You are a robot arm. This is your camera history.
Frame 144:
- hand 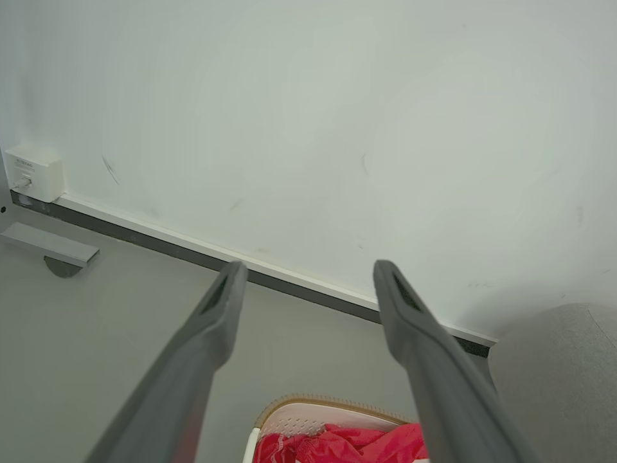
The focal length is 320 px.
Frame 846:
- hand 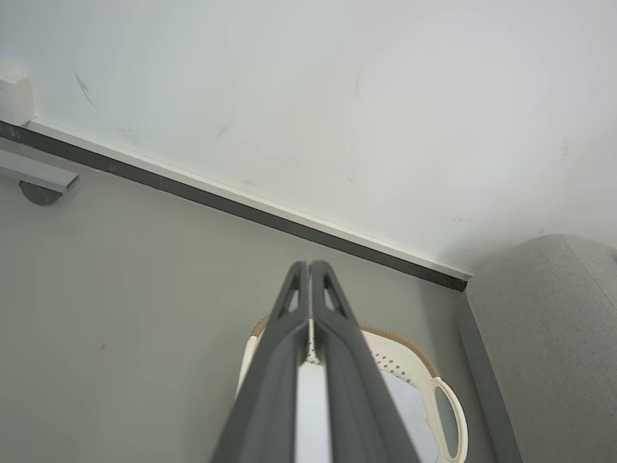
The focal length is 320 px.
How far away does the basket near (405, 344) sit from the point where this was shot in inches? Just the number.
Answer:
19
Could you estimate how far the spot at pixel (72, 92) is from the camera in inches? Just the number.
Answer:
23
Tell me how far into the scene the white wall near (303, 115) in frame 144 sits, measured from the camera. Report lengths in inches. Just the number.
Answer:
22
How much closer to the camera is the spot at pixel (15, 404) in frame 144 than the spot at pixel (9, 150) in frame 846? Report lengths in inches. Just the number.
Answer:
7
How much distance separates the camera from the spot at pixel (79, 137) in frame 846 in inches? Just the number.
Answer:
25
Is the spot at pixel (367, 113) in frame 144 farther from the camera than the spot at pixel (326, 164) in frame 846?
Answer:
No.
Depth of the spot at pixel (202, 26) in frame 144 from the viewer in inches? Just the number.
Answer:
19
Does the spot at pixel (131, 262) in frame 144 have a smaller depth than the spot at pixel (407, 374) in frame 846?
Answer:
No.
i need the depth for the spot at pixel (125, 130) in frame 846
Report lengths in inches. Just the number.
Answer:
25
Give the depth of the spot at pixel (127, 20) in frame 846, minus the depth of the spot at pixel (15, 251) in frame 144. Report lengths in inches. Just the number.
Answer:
-4
